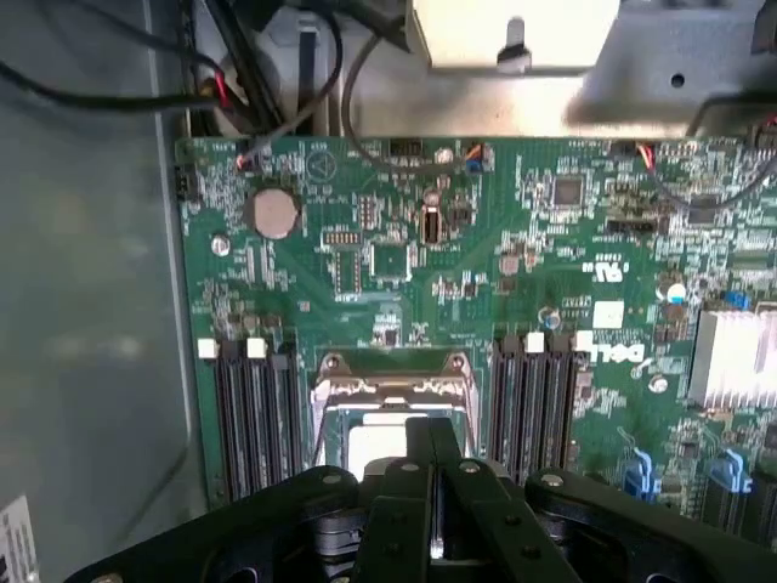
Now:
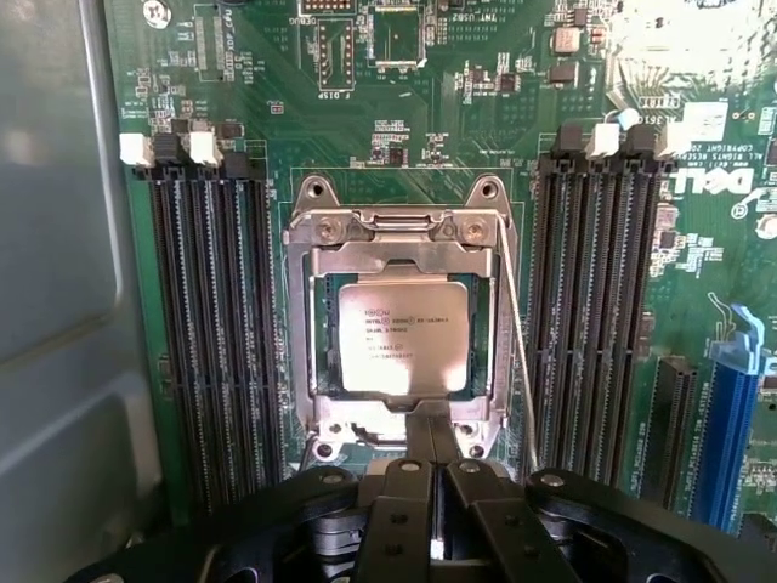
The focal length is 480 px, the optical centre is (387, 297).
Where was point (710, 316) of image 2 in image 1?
[620, 443]
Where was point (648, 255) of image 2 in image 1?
[572, 405]
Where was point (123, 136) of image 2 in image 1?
[200, 341]
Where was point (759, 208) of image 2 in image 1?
[650, 371]
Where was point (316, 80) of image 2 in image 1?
[333, 289]
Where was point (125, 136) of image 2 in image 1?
[202, 341]
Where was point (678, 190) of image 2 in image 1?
[592, 359]
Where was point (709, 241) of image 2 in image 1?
[616, 393]
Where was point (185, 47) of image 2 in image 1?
[239, 267]
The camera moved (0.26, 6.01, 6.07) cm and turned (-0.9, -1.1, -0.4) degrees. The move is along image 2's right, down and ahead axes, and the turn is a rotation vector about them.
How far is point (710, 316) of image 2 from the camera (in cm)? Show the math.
In image 1: (620, 443)
Lens distortion: small
Corrected for the turn = (620, 443) rotated by (0.9, 1.1, 0.4) degrees = (629, 438)
Disparity in y = 438 − 316 = 122 px
Pixels from centre = 438 − 297 = 141 px
Depth = (focal length × move down − pixels from centre × move ahead) / disparity = (480 × 6.01 − 141 × 6.07) / 122 = (2884.8 − 855.87) / 122 = 2028.93 / 122 = 16.6 cm
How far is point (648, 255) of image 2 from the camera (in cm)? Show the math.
In image 1: (572, 405)
Lens distortion: small
Corrected for the turn = (572, 405) rotated by (0.9, 1.1, 0.4) degrees = (581, 399)
Disparity in y = 399 − 255 = 144 px
Pixels from centre = 399 − 297 = 102 px
Depth = (focal length × move down − pixels from centre × move ahead) / disparity = (480 × 6.01 − 102 × 6.07) / 144 = (2884.8 − 619.14) / 144 = 2265.66 / 144 = 15.7 cm
